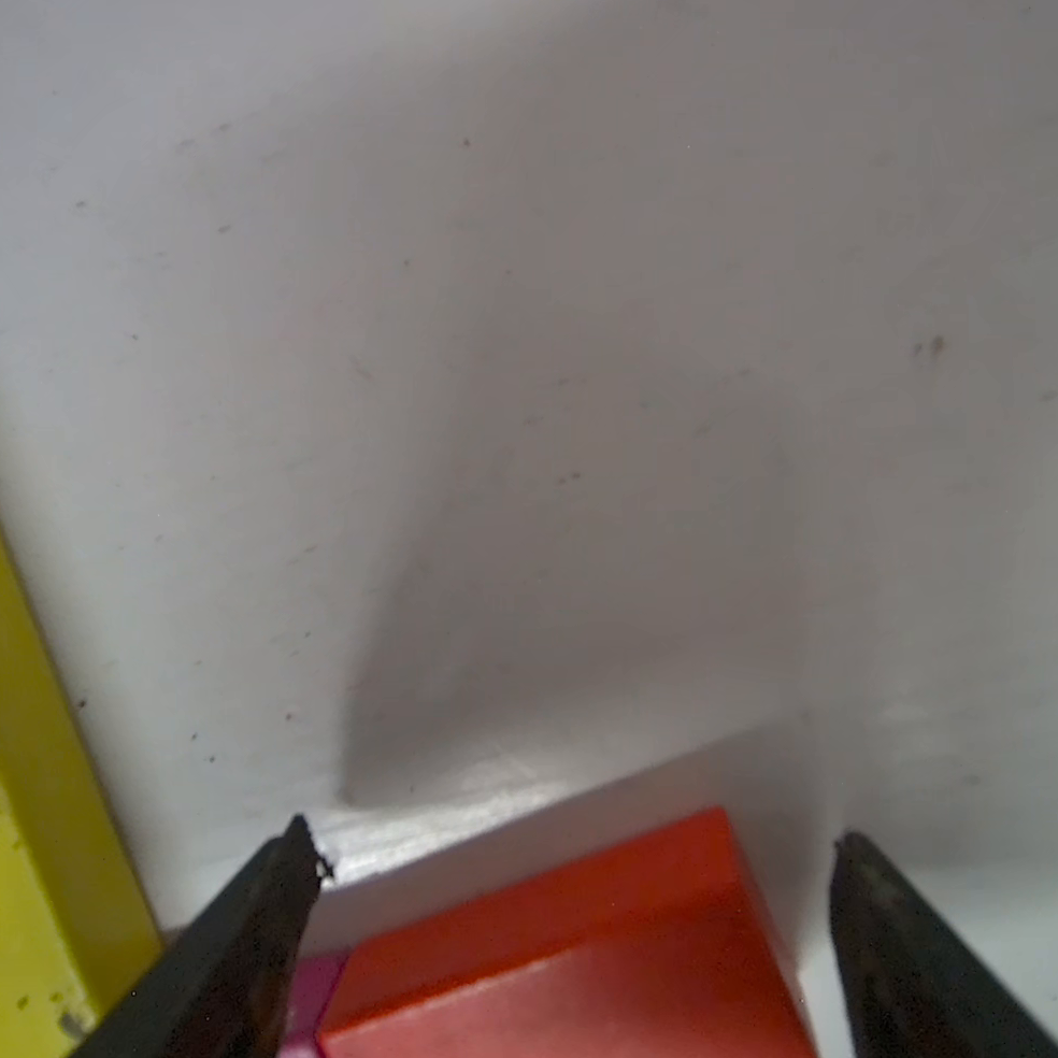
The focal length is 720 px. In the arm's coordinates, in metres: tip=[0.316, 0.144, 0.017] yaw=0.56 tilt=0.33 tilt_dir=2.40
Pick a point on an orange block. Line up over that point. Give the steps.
Orange block: pixel (600, 989)
Where the gripper would land: (559, 833)
Offset right in the picture ≈ 0.006 m
Offset up in the picture ≈ -0.011 m
Picture right, in the arm's axes = (cos(yaw), sin(yaw)) = (cos(0.56), sin(0.56)) = (0.847, 0.531)
Picture up, in the arm's axes = (-sin(yaw), cos(yaw)) = (-0.531, 0.847)
Move = offset right × picture right + offset up × picture up = 0.006 × (0.847, 0.531) + (-0.011) × (-0.531, 0.847) = (0.011, -0.006) m
Goal = tip + move = (0.316, 0.144) + (0.011, -0.006) = (0.327, 0.138) m
Length of the move = √(0.011² + (-0.006)²) = 0.013 m
Already lined up (within 0.02 m)? 0.013 < 0.02, so yes
